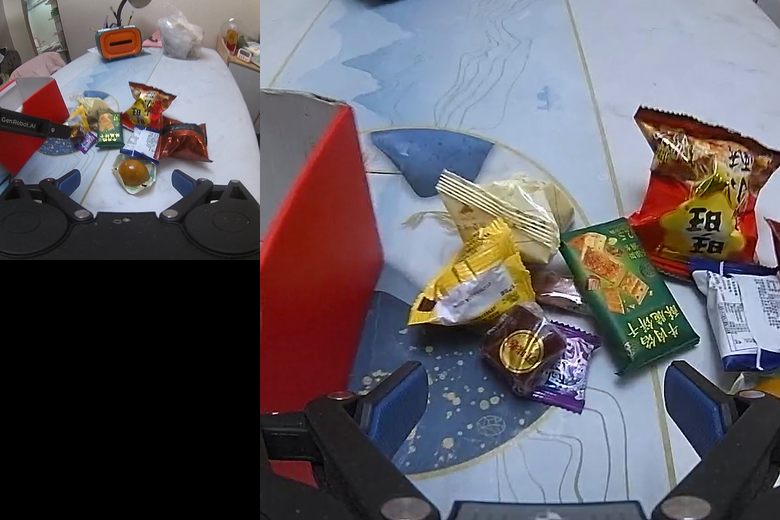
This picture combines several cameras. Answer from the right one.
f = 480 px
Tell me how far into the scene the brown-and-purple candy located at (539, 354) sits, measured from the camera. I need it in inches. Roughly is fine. 8 inches
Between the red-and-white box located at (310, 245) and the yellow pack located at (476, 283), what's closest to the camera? the red-and-white box
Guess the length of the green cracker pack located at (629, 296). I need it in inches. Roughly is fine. 3 inches
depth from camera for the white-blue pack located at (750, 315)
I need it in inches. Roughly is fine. 9 inches
